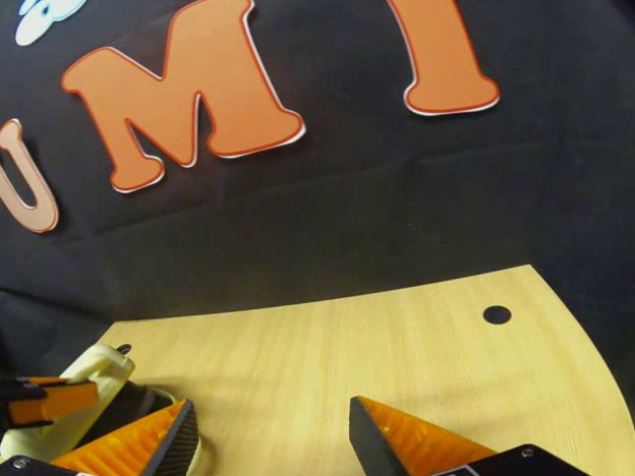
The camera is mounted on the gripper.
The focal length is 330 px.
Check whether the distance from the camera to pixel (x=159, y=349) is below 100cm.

Yes.

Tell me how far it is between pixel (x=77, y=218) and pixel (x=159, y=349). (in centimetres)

38.8

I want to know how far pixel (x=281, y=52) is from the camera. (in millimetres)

404

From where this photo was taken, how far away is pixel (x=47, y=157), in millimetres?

470

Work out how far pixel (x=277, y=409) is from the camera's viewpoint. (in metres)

0.450

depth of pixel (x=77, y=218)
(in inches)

21.8

